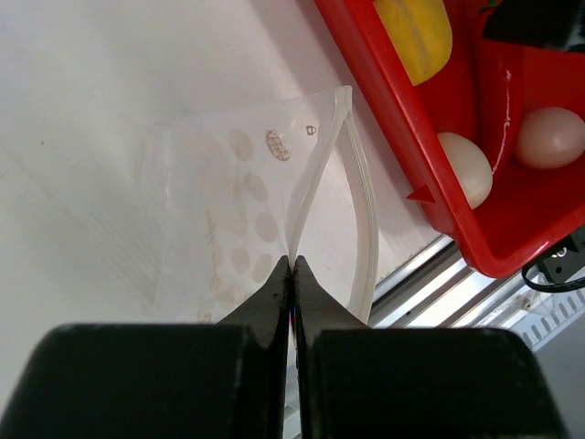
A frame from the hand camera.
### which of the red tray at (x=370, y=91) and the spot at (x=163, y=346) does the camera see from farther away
red tray at (x=370, y=91)

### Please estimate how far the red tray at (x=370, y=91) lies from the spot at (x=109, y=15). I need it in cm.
18.4

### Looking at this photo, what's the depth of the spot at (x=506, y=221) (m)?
0.256

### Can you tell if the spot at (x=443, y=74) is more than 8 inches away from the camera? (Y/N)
Y

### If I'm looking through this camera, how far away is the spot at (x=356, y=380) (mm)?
32

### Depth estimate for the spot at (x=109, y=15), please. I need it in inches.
9.3

